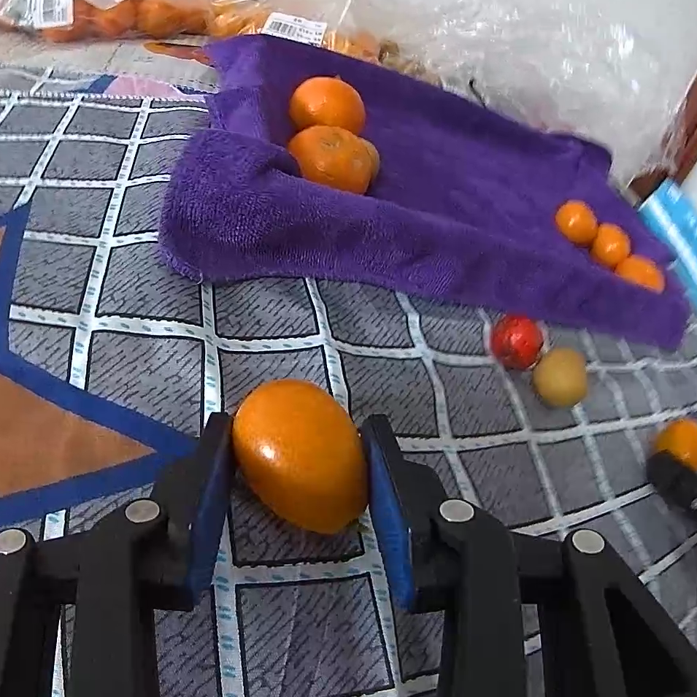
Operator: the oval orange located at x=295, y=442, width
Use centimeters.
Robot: 3.0 centimeters.
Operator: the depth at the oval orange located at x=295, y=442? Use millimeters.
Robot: 100 millimeters.
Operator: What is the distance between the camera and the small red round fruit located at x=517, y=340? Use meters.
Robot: 0.173 meters.
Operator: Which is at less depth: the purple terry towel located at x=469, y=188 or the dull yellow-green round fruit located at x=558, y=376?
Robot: The dull yellow-green round fruit.
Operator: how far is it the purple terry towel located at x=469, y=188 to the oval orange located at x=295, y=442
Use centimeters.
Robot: 24.1 centimeters.
